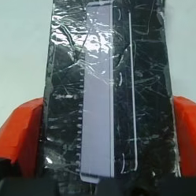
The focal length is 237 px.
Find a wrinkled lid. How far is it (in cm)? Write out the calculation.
Pixel: (109, 78)
Edges: (45, 90), (169, 79)
Apparent span = sqrt((169 - 45)^2 + (90 - 79)^2) = 124 px
Real span: about 6.1 cm
Distance = focal length * real span / apparent span = 237 * 6.1 / 124 = 11.7 cm
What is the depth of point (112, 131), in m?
0.106
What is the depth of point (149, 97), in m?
0.112
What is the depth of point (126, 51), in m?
0.121
